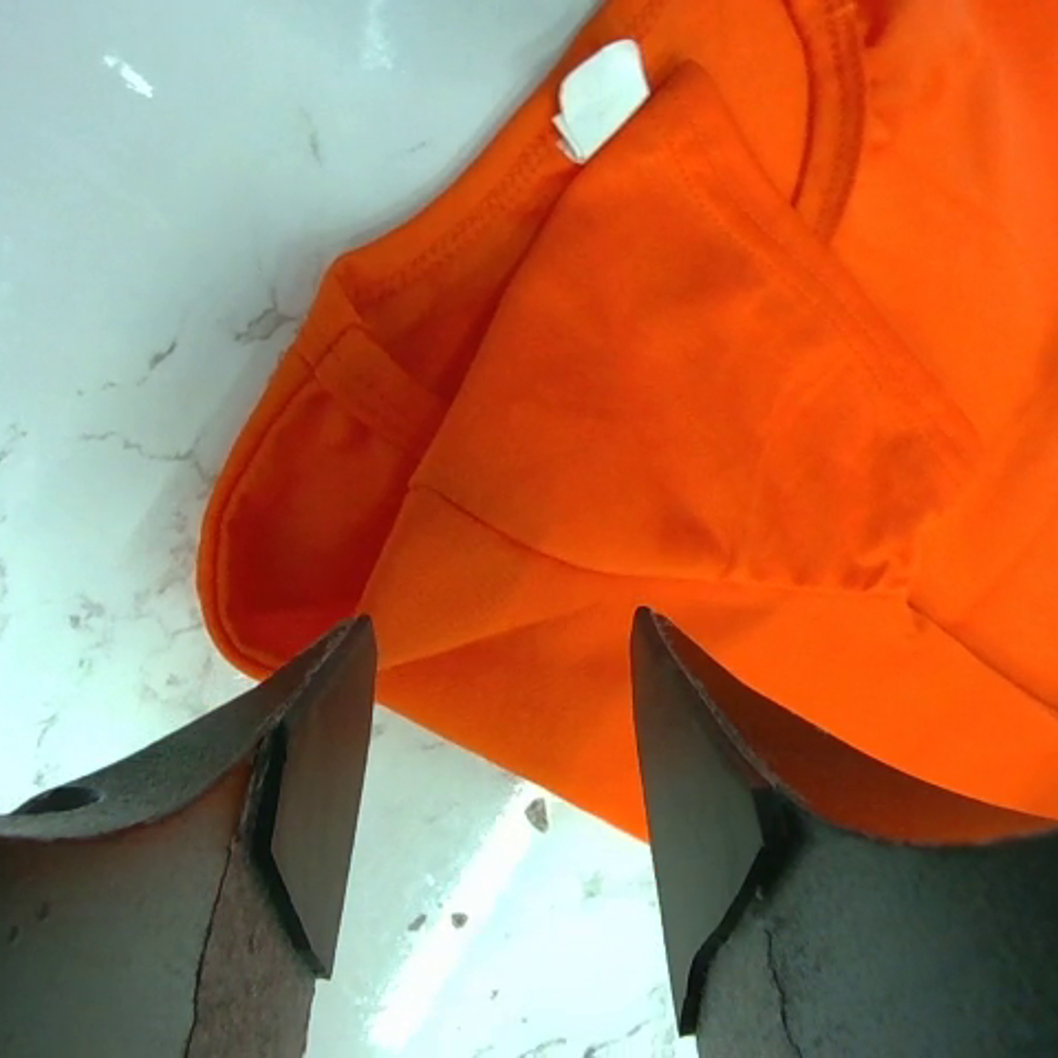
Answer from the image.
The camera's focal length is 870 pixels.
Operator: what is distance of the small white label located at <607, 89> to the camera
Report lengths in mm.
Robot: 199 millimetres, roughly.
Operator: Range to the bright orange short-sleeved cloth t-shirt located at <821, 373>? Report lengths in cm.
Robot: Maybe 24.6 centimetres.
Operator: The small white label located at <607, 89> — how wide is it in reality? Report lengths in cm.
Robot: About 1.7 centimetres, judging by the image.
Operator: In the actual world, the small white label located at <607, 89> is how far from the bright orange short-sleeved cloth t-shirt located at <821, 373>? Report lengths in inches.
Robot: I get 3.9 inches.
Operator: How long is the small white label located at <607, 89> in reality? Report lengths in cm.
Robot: I make the small white label located at <607, 89> about 2.7 centimetres.
